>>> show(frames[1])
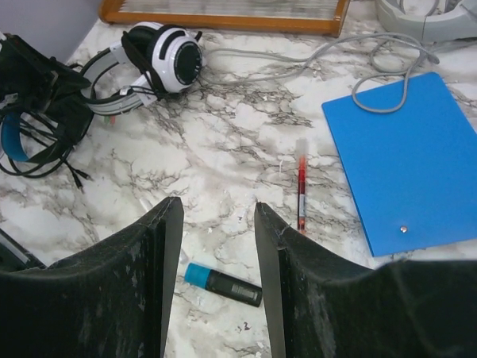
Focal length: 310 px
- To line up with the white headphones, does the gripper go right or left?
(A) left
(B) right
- (A)
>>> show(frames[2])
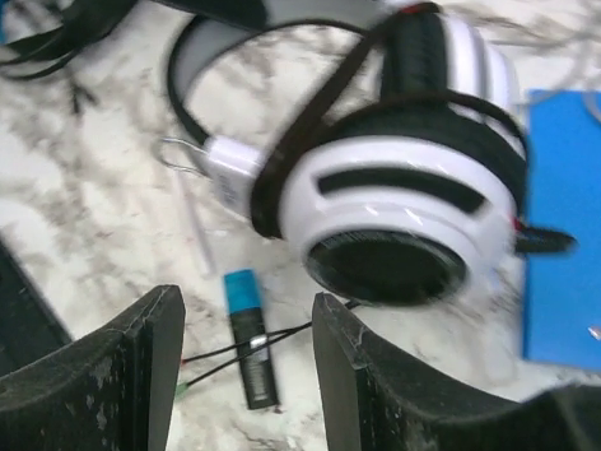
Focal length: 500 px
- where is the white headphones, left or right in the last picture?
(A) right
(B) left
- (A)
